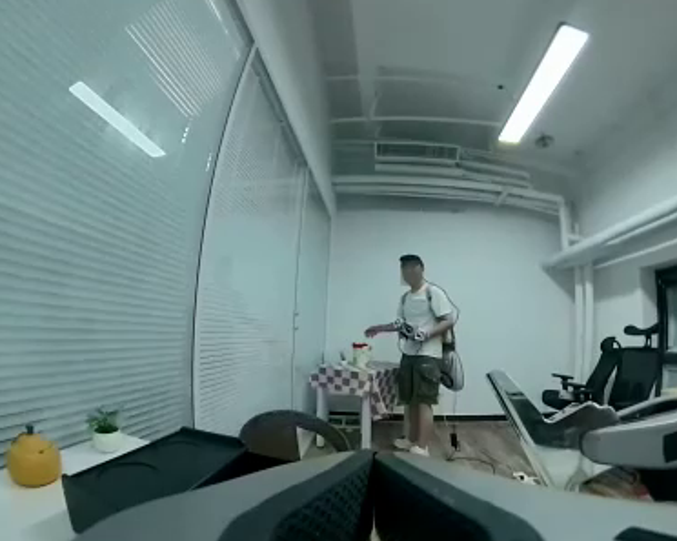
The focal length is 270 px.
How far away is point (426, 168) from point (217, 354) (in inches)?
107.63

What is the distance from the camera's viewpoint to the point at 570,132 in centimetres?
223.6

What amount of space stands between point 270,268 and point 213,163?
2.142 ft

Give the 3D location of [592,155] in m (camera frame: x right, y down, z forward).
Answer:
(2.841, -1.474, 2.393)

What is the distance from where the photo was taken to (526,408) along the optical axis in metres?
0.179

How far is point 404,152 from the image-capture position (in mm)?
2837

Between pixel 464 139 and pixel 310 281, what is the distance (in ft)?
7.742

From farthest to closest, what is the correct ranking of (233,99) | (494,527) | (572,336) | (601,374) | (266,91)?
(572,336) → (601,374) → (266,91) → (233,99) → (494,527)

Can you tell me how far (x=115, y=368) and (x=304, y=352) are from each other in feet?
5.312

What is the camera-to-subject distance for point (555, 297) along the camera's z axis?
2739mm

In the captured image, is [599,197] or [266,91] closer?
[266,91]

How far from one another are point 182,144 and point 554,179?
12.662ft

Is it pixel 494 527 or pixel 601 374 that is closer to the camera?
pixel 494 527

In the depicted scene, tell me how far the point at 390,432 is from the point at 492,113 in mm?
3355

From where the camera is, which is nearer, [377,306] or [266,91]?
[266,91]

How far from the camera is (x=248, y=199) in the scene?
126.5cm

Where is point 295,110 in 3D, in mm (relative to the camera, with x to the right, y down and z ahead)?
(-296, -1088, 1791)

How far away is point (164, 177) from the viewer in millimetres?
743

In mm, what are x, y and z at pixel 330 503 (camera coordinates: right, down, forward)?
(-4, 67, 63)

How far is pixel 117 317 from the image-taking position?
0.568 m

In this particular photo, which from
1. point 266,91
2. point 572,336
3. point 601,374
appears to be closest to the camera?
point 266,91

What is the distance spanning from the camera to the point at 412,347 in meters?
1.955

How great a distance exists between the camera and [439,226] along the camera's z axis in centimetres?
311.7
